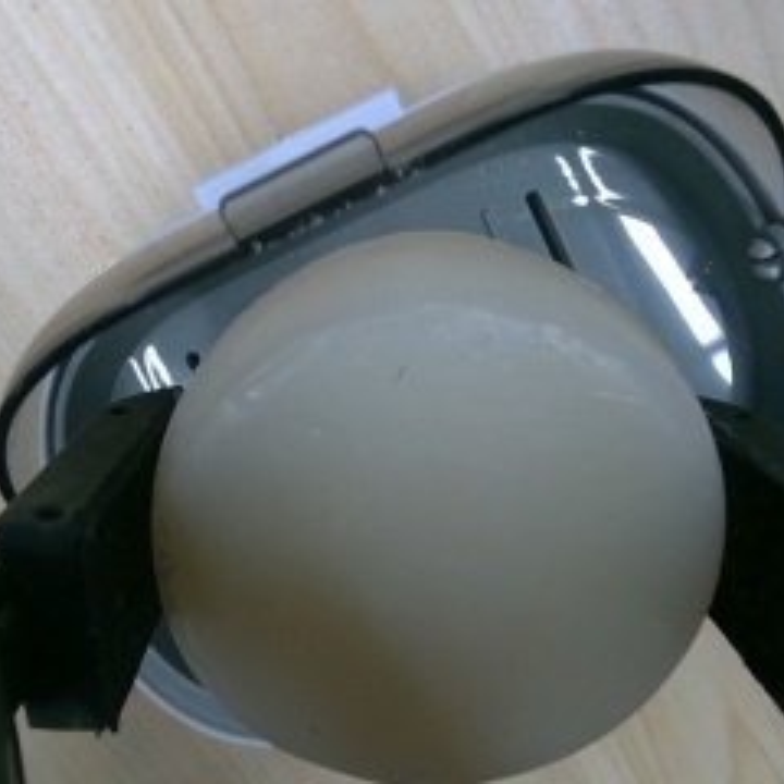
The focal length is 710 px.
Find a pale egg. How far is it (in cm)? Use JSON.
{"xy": [436, 504], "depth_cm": 7.2}
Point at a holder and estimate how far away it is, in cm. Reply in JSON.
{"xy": [648, 210], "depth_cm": 12.5}
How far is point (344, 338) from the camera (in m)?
0.07
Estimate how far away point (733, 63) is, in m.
0.14
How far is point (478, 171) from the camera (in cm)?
12.0
